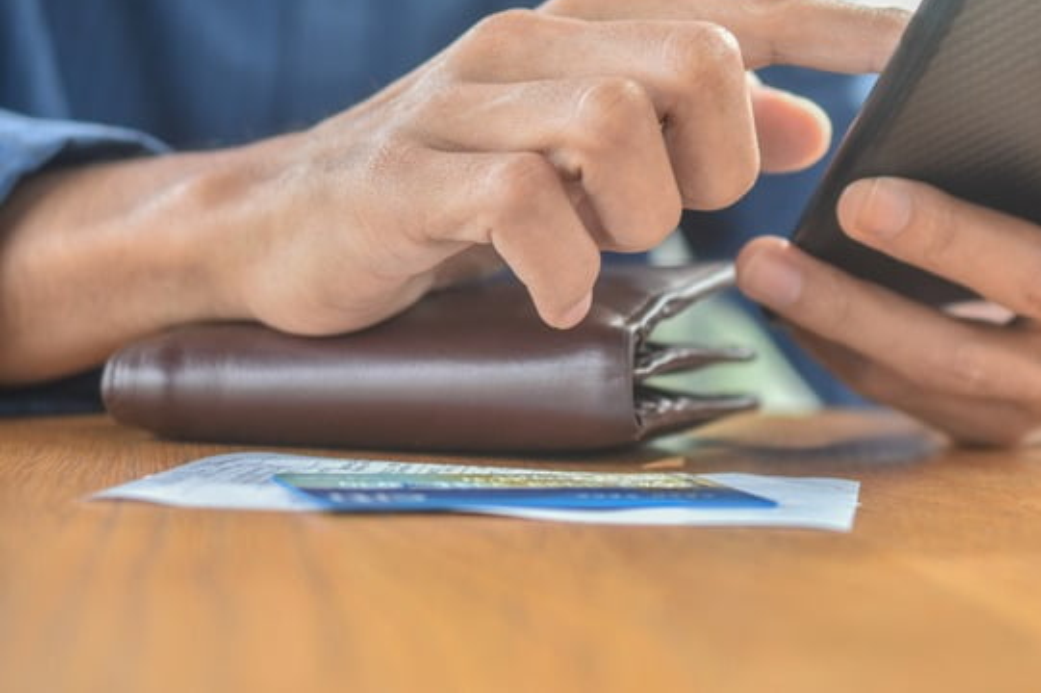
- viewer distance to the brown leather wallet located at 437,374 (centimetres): 48.7
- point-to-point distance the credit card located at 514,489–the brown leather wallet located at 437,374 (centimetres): 8.1
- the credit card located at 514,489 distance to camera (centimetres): 41.1
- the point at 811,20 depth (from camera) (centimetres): 50.7
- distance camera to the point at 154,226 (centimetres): 53.5
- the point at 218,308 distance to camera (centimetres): 53.2
